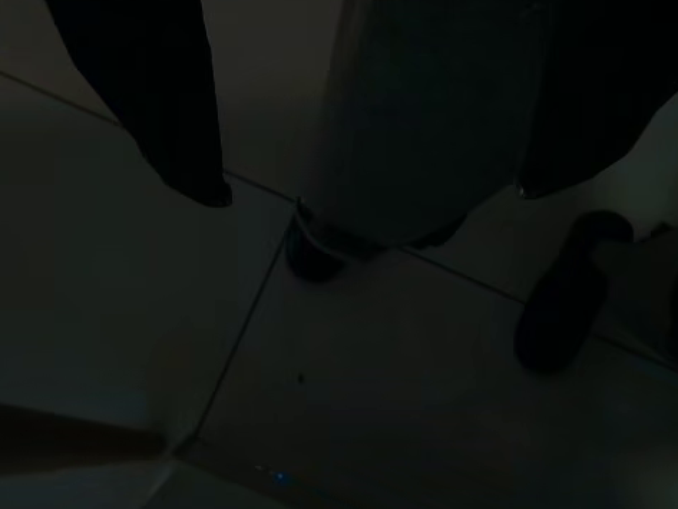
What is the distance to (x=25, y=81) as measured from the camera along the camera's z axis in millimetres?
552

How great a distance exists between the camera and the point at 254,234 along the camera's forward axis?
0.555m

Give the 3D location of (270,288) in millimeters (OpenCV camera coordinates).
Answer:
(-68, 33, 551)

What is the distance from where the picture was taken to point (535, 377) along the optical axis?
0.558 metres

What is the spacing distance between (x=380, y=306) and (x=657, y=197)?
0.315 metres

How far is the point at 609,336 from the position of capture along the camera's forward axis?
569 mm

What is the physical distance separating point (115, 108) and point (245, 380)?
47.2cm

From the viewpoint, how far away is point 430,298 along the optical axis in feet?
1.843

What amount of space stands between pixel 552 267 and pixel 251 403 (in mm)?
327

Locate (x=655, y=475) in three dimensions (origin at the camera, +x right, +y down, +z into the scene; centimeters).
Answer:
(31.1, 21.7, 55.2)

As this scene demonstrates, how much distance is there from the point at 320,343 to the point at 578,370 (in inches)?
10.17

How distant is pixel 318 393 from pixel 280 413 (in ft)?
0.135

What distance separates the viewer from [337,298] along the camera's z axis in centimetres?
55.5

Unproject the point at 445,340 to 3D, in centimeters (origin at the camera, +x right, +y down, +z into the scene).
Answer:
(10.3, 8.4, 55.7)

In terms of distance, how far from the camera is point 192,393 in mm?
526

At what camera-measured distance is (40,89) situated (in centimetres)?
55.3

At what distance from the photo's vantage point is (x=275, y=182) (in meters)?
0.564

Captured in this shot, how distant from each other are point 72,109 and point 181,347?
25.9 cm
